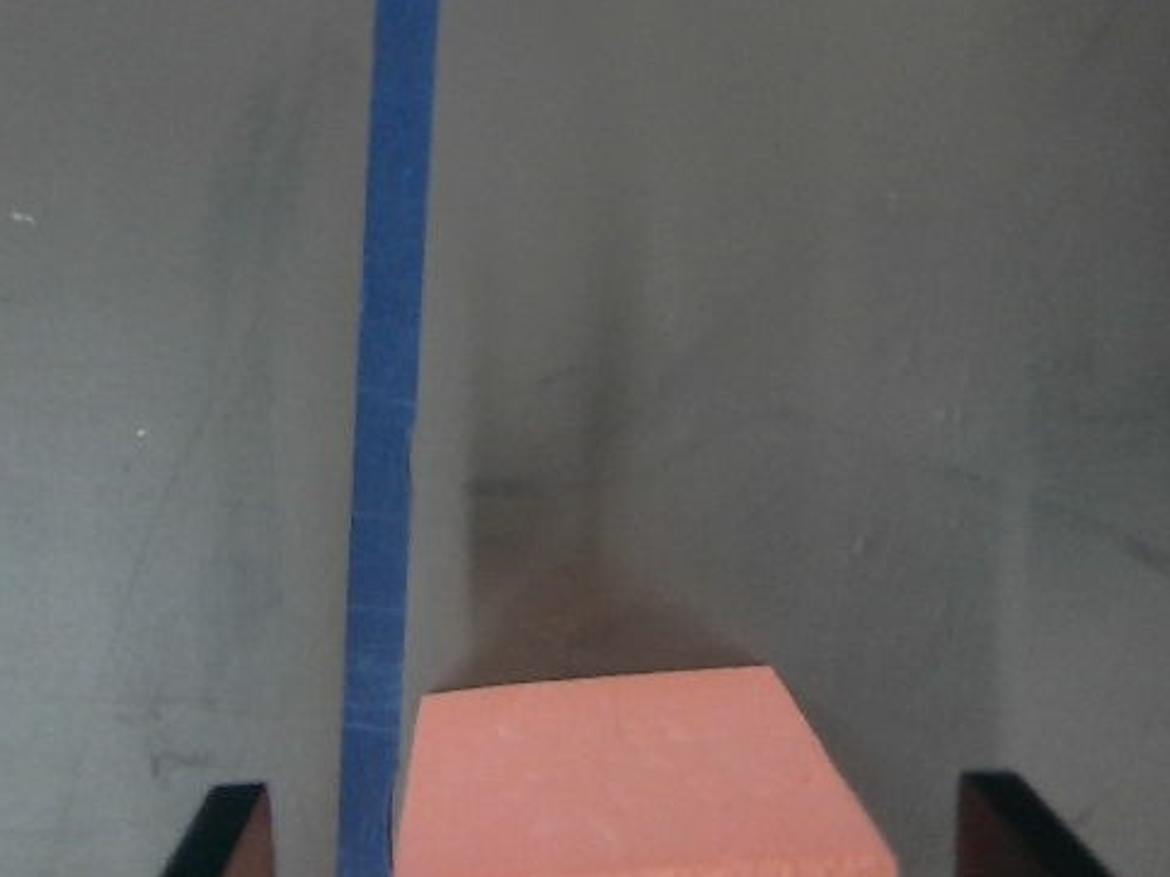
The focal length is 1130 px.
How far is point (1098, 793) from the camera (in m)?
0.194
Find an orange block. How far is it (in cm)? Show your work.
Pixel: (645, 824)
Edge pixels: (400, 822), (870, 822)
Size in pixels = 870 - 400 = 470 px
True size ≈ 6.0 cm
Distance = focal length * true size / size in pixels = 1130 * 6.0 / 470 = 14.4 cm
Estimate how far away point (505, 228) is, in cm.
17.9
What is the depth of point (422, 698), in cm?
18.8
